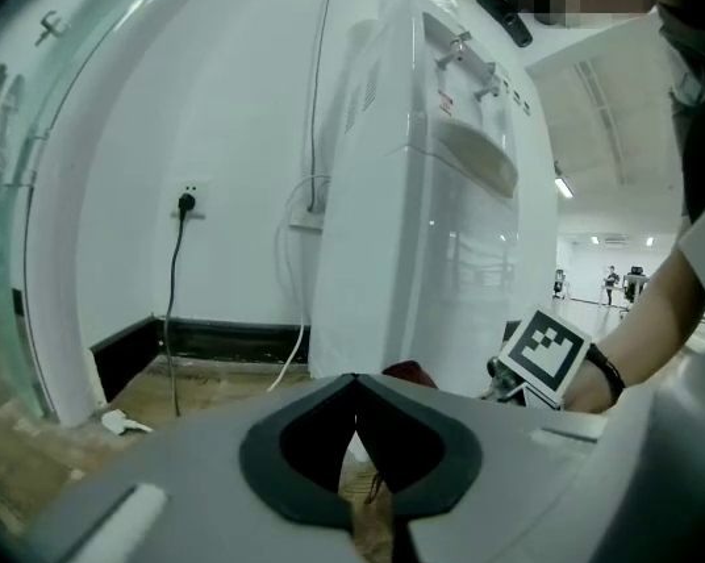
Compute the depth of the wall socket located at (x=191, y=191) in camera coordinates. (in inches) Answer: 13.3
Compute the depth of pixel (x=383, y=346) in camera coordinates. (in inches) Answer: 7.8
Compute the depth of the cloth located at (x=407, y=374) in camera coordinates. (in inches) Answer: 7.7
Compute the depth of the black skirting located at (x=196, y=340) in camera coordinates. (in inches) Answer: 14.6
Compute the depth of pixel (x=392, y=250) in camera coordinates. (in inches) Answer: 7.6
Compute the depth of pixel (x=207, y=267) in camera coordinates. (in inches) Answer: 14.7
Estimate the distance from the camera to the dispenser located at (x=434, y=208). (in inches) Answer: 7.7
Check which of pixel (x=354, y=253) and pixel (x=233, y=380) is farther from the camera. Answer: pixel (x=233, y=380)
